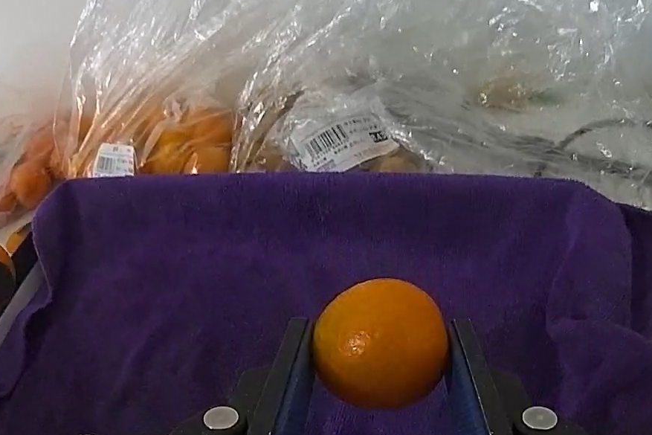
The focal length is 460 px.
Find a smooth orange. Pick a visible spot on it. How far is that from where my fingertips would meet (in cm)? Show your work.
Where the fingertips would meet: at (383, 341), depth ≈ 12.9 cm
Smooth orange: at (381, 343), depth ≈ 10.1 cm
Ahead = object depth - fingertip depth = 10.1 - 12.9 = -2.8 cm
Right of the fingertips ≈ -0.1 cm
Down from the fingertips ≈ -0.7 cm
Total distance = sqrt(ahead^2 + right^2 + down^2) = sqrt((-2.8)^2 + (-0.1)^2 + (-0.7)^2) = 2.9 cm
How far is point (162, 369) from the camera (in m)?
0.189
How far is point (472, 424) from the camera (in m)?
0.078
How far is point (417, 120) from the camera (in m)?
0.242
